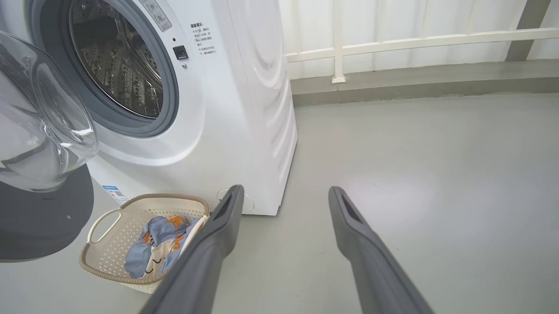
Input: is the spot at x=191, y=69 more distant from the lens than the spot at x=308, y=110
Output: no
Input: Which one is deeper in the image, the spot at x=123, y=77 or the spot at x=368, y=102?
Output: The farther one is the spot at x=368, y=102.
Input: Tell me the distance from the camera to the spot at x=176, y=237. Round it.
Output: Approximately 56 centimetres.
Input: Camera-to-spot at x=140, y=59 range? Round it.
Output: It's about 57 centimetres away.
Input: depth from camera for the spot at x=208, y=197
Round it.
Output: It's 61 centimetres away.
